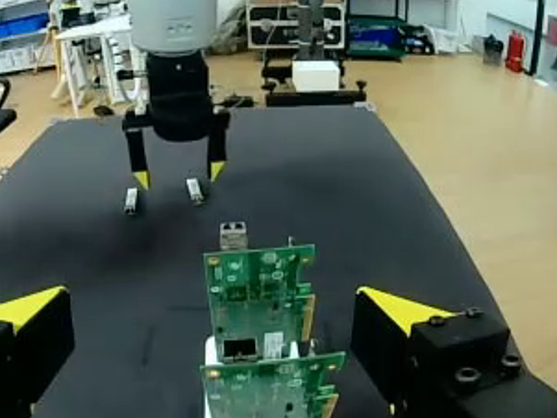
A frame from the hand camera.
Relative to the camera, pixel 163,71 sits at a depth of 39 centimetres.
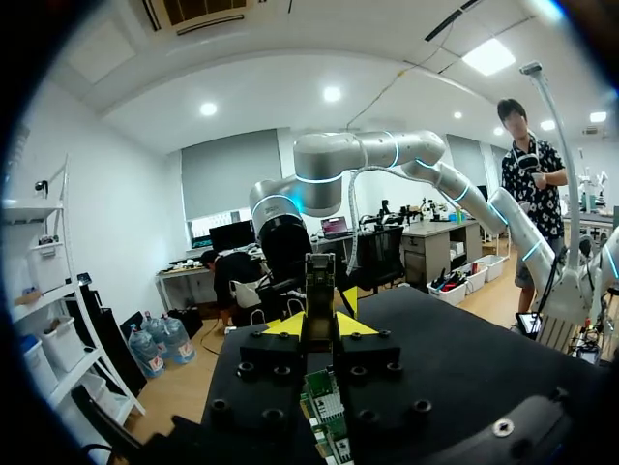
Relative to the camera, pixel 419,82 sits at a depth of 175 centimetres.
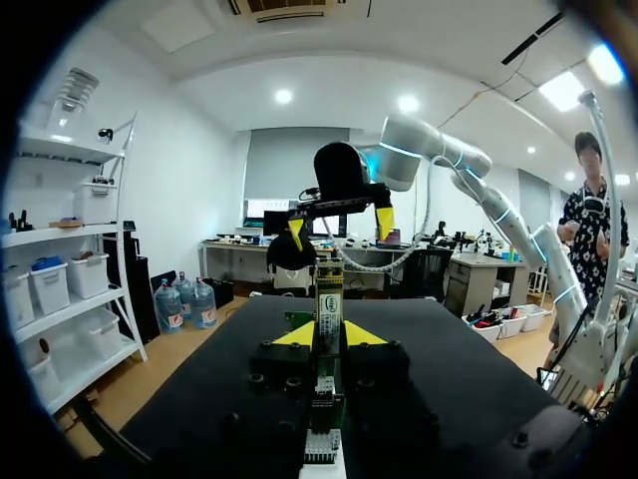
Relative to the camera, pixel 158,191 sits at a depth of 162 centimetres.
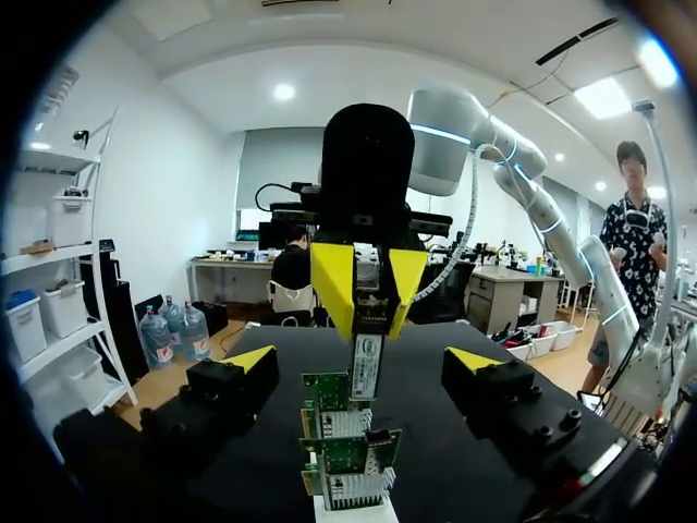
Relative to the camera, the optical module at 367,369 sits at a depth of 10 centimetres.
